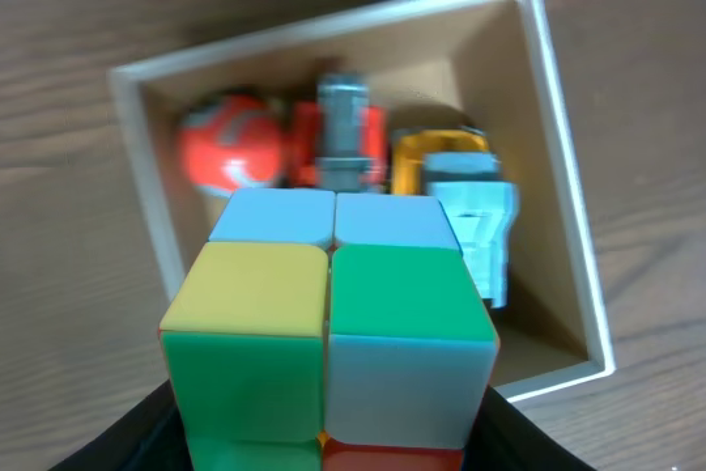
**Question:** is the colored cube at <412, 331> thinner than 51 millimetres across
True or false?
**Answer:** True

